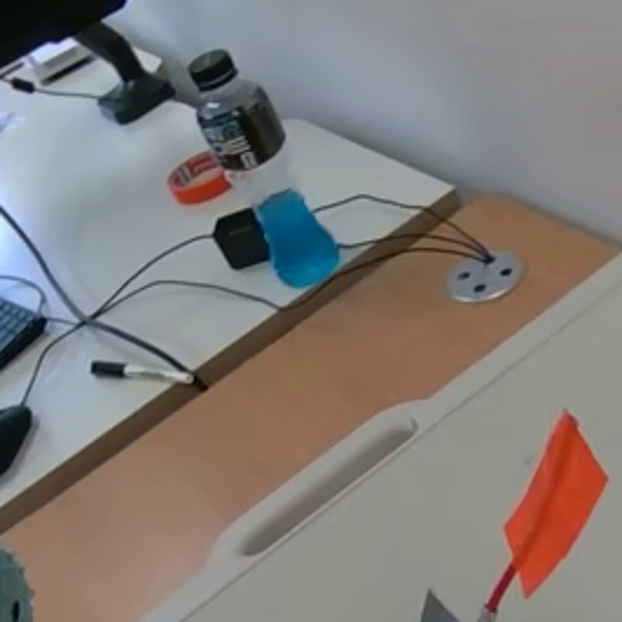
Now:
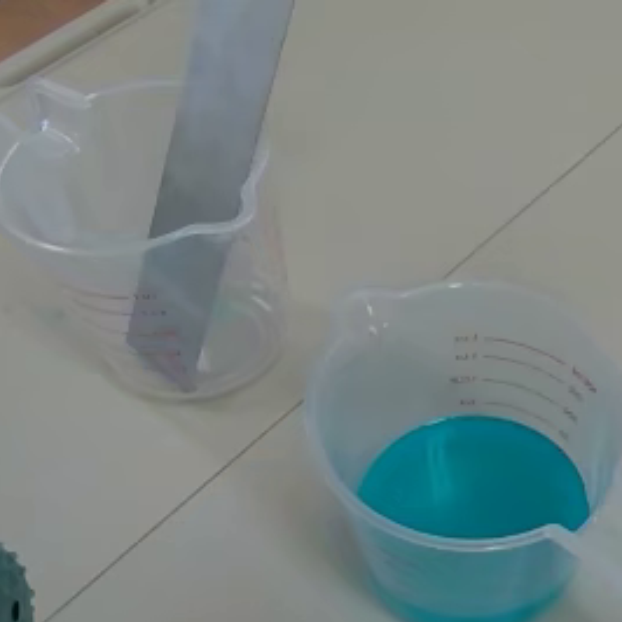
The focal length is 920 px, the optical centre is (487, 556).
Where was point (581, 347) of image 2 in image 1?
out of view
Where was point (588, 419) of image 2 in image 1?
out of view
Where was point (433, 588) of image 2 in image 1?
out of view
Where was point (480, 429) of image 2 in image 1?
out of view
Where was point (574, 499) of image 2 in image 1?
out of view
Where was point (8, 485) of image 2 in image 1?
out of view
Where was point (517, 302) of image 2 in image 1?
out of view
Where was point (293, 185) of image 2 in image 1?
out of view
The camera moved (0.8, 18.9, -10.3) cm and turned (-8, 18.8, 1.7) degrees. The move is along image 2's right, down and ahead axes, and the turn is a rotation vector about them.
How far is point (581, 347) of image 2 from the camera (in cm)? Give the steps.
In image 1: out of view, so can't triangulate
Depth by eye ≈ 28.2 cm
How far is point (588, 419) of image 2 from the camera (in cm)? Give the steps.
In image 1: out of view, so can't triangulate
Depth by eye ≈ 29.3 cm
